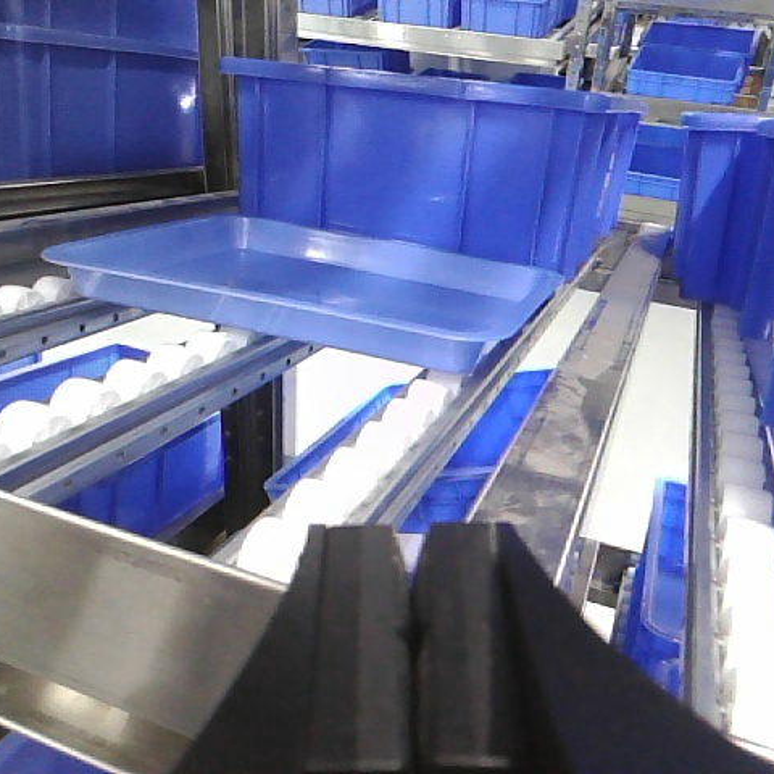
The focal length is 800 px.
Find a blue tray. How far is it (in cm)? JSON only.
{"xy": [402, 302], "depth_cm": 65.3}
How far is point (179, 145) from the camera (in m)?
0.960
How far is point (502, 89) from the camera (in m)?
0.691
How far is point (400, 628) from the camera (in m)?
0.089
